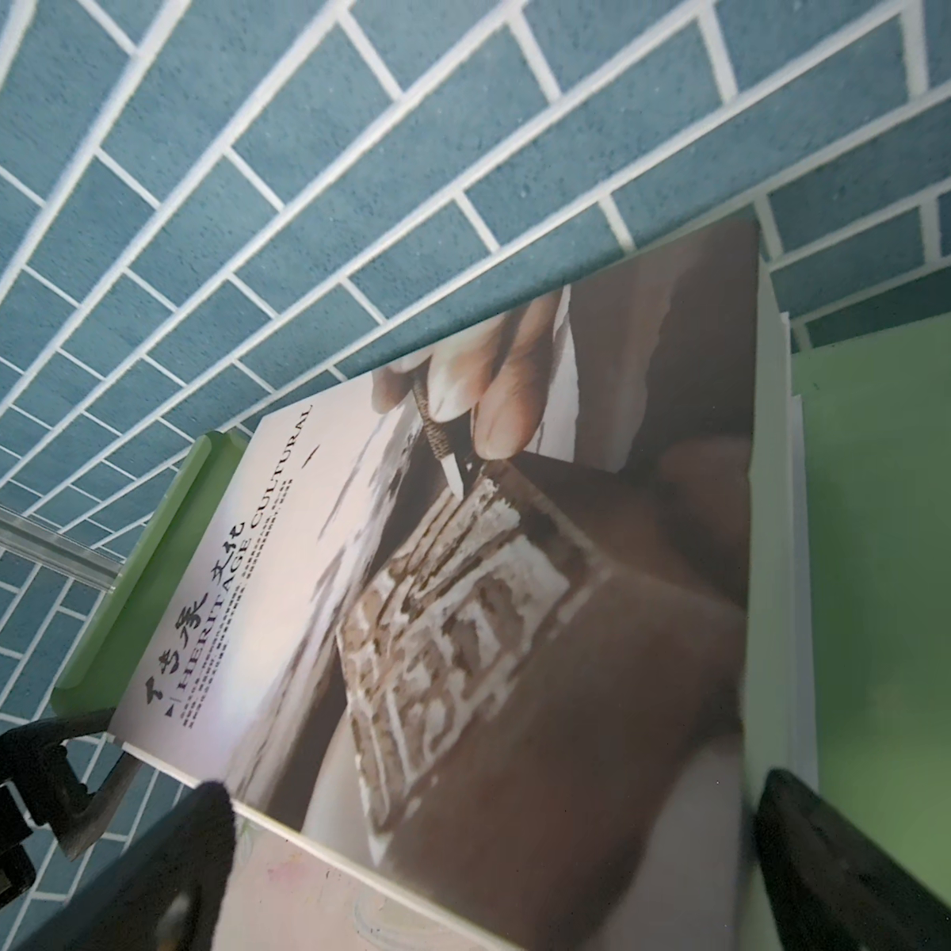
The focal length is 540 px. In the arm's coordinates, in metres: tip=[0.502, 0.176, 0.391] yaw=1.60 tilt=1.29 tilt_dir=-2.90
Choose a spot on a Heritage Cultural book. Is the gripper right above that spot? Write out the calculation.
Heritage Cultural book: at (533, 616)
Spot straight below the gripper: (520, 824)
Error right in the picture ≈ 0.007 m
Error up in the picture ≈ 0.039 m
Picture right, in the arm's axes = (cos(yaw), sin(yaw)) = (cos(1.60), sin(1.60)) = (-0.029, 1.000)
Picture up, in the arm's axes = (-sin(yaw), cos(yaw)) = (-1.000, -0.029)
Move = error right × picture right + error up × picture up = 0.007 × (-0.029, 1.000) + 0.039 × (-1.000, -0.029) = (-0.039, 0.006) m
Goal = tip + move = (0.502, 0.176) + (-0.039, 0.006) = (0.463, 0.182) m
Distance to move = √((-0.039)² + 0.006²) = 0.039 m
Lined up (within 0.02 m)? 0.039 ≥ 0.02, so no
